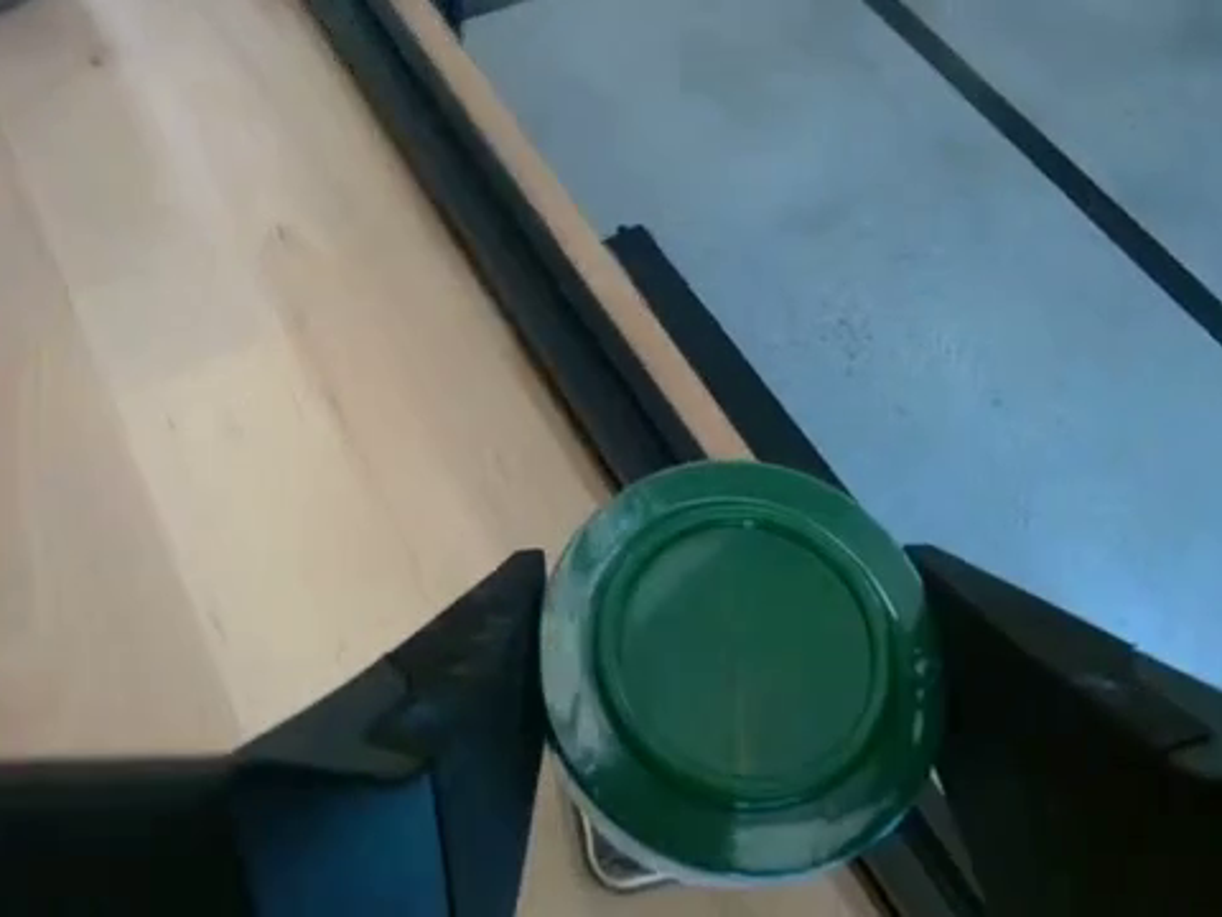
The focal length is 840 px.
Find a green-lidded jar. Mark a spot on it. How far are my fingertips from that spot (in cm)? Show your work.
Where the fingertips would meet: pixel (716, 601), depth ≈ 10.9 cm
Green-lidded jar: pixel (744, 658), depth ≈ 8.1 cm
Forward = object depth - fingertip depth = 8.1 - 10.9 = -2.8 cm
Right of the fingertips ≈ 0.0 cm
Down from the fingertips ≈ 0.1 cm
Distance = √(forward² + right² + down²) = √((-2.8)² + 0.0² + 0.1²) = 2.8 cm
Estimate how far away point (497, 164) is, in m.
0.22
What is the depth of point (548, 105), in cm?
133.4
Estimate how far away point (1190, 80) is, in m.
1.43
